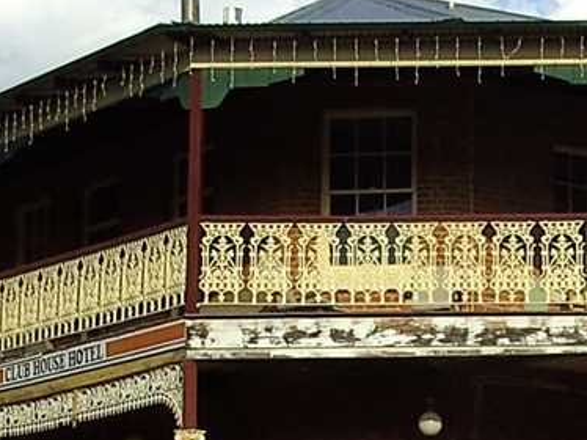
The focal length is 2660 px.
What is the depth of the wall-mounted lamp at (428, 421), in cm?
2609.4
